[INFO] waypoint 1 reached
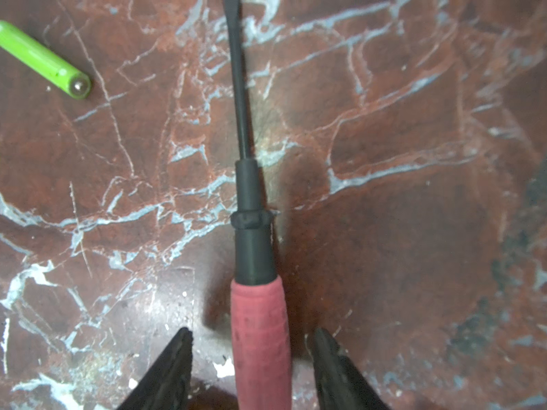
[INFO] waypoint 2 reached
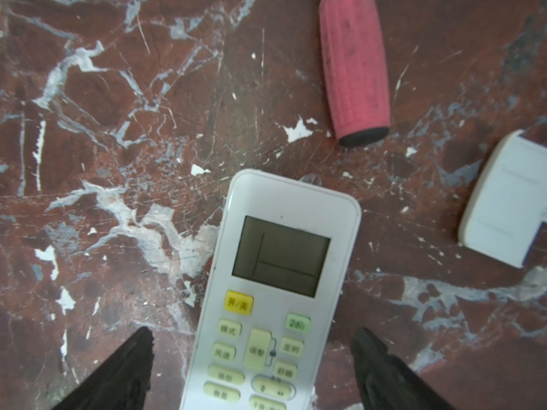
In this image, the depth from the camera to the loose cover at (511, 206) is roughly 11.2 cm.
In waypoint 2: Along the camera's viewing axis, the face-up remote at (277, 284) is 9.7 cm out.
